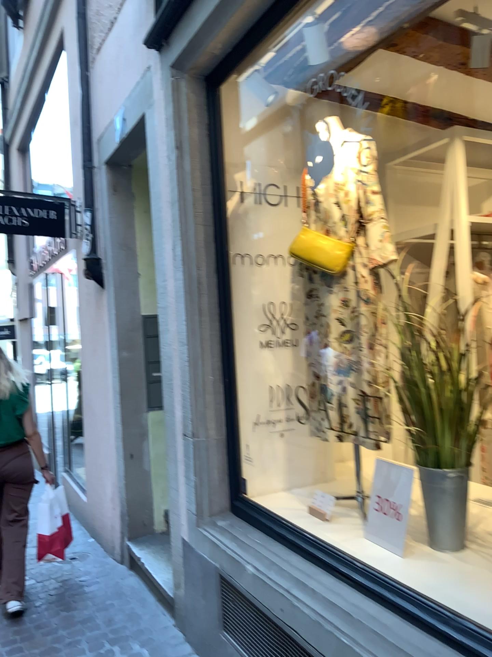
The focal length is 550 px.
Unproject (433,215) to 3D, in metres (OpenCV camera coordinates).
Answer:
(1.21, -0.72, 3.56)

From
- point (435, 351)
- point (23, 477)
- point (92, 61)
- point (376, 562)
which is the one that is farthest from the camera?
point (92, 61)

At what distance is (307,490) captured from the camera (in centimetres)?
269

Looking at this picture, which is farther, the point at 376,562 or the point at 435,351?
the point at 435,351

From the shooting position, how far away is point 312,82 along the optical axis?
236cm

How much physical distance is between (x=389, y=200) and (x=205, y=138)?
4.71 feet

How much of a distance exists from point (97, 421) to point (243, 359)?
1.91m

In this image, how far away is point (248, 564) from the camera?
2053 millimetres

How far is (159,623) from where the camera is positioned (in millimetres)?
2938

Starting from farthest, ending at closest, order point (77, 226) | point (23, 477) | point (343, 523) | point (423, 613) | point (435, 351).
point (77, 226), point (23, 477), point (343, 523), point (435, 351), point (423, 613)

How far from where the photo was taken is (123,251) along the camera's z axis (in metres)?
3.69

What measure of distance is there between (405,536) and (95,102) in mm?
3460

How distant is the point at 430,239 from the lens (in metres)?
3.51

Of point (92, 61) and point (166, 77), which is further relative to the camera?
point (92, 61)

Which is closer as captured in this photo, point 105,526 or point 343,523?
point 343,523

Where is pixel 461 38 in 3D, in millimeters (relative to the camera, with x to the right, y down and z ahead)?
(1025, -1376, 2617)

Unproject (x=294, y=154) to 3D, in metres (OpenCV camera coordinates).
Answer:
(0.24, -0.85, 2.71)

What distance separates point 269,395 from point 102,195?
1940 mm

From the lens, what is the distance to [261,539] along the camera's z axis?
7.10ft

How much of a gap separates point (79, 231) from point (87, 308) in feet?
2.20

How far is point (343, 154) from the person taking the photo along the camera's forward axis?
2.28 meters

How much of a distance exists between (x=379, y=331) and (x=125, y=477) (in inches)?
93.1

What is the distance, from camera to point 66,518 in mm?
3615
